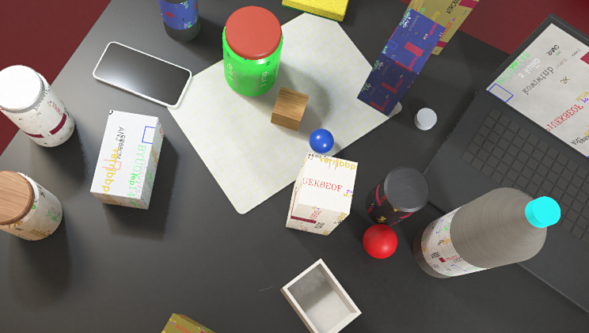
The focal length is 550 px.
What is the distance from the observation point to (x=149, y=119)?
806mm

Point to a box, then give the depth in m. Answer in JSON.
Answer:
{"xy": [127, 160], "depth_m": 0.786}

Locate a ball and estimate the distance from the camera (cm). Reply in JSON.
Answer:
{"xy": [321, 141], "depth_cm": 85.9}

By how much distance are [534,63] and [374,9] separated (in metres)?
0.292

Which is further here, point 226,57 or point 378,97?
point 378,97

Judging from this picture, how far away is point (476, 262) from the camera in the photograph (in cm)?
69.3

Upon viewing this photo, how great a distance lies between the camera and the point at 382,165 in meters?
0.902

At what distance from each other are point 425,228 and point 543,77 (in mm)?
295

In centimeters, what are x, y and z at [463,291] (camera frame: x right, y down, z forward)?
(26.1, 19.3, 85.9)

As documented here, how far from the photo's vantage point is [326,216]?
28.77 inches

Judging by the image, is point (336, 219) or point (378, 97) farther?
point (378, 97)

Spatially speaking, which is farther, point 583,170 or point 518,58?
point 583,170

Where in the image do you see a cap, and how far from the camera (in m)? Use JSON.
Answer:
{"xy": [425, 119], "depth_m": 0.916}

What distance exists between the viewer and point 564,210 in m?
0.899

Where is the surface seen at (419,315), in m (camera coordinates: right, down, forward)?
(0.189, 0.226, 0.841)

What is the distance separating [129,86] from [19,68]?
186 mm

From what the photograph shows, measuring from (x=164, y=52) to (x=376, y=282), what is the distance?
0.507 m

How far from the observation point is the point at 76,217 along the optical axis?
829mm

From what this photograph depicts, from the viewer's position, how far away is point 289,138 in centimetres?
89.6

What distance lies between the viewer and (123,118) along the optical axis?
31.57 inches
